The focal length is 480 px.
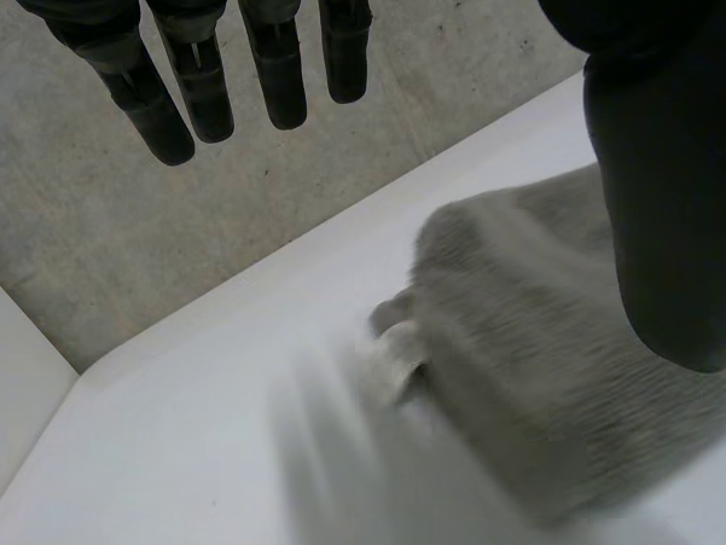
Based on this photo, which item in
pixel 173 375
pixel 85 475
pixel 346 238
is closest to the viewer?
pixel 85 475

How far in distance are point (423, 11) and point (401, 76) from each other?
0.090m

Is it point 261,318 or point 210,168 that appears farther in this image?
point 210,168

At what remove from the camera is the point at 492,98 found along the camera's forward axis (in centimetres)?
69.9

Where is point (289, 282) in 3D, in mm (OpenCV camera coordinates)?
(-83, 11, 536)

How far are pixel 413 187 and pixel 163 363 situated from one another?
1.189 ft

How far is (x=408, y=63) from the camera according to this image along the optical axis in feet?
2.147

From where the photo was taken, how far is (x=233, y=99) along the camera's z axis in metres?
0.606

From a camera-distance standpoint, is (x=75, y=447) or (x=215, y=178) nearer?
(x=75, y=447)

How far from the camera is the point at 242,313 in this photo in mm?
522

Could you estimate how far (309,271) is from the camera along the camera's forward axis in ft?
1.744

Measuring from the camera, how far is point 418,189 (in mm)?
596

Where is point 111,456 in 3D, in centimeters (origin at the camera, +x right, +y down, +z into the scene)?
(-20.6, 15.0, 38.3)

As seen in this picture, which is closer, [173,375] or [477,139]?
[173,375]

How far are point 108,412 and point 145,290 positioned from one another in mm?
209

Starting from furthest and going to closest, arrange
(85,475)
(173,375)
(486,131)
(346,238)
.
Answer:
(486,131)
(346,238)
(173,375)
(85,475)

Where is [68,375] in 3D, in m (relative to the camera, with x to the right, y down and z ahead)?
(-0.378, 0.132, 0.599)

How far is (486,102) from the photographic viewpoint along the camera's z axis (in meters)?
0.698

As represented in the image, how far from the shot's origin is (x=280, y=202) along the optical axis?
0.654 m

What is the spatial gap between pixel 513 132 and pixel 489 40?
0.169 meters

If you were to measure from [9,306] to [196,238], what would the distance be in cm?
23.6

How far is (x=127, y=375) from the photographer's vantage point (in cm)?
52.7

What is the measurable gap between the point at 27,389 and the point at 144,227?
9.05 inches
